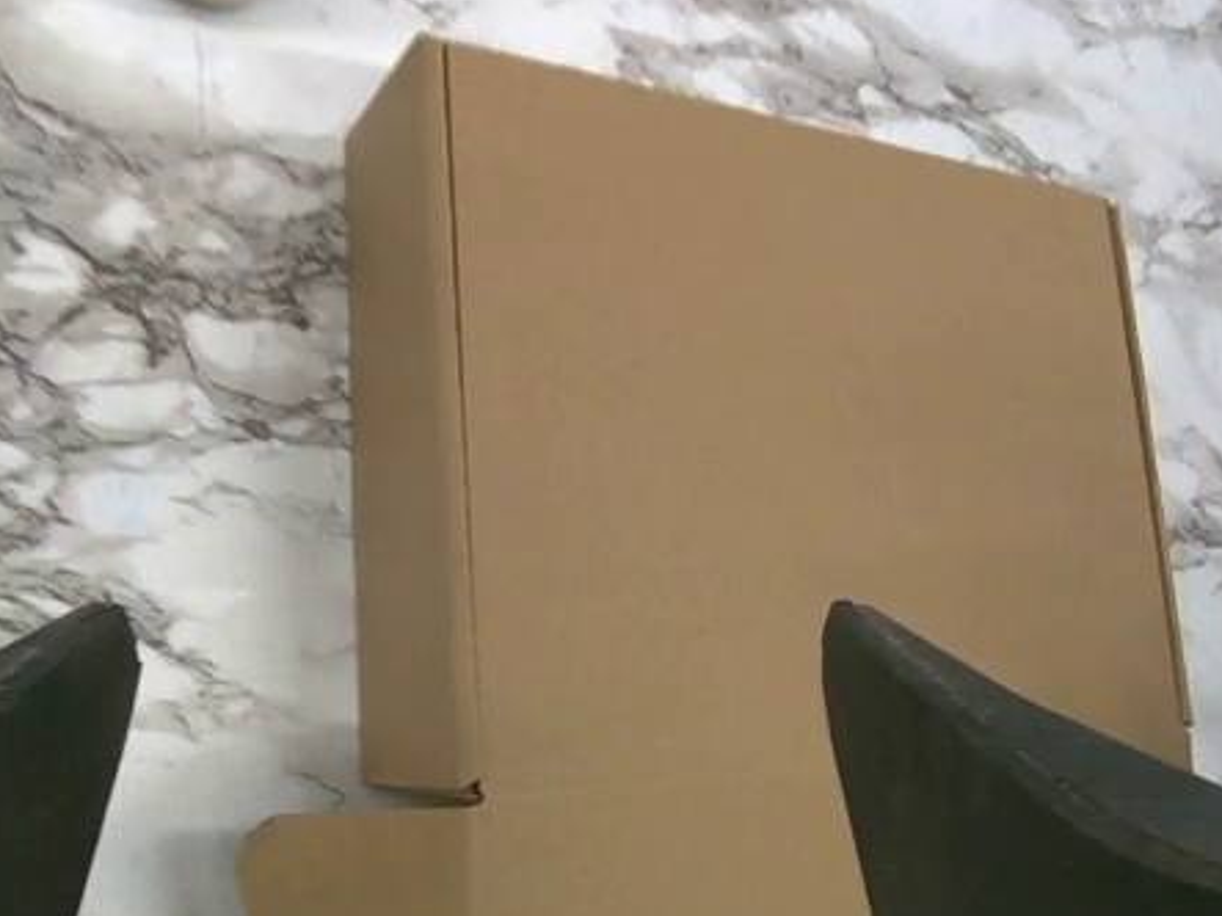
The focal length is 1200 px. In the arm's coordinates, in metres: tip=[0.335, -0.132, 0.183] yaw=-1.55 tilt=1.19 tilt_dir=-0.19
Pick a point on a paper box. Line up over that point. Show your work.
Paper box: pixel (751, 387)
Going straight down, the gripper lands at: (175, 717)
Offset right in the picture ≈ 0.130 m
Offset up in the picture ≈ 0.086 m
Picture right, in the arm's axes = (cos(yaw), sin(yaw)) = (cos(-1.55), sin(-1.55)) = (0.021, -1.000)
Picture up, in the arm's axes = (-sin(yaw), cos(yaw)) = (1.000, 0.021)
Move = offset right · picture right + offset up · picture up = 0.130 · (0.021, -1.000) + 0.086 · (1.000, 0.021) = (0.089, -0.128) m
New position = tip + move = (0.335, -0.132) + (0.089, -0.128) = (0.424, -0.260) m
Length of the move = √(0.089² + (-0.128)²) = 0.156 m
Lined up before the move (within 0.02 m)? 0.156 ≥ 0.02, so no
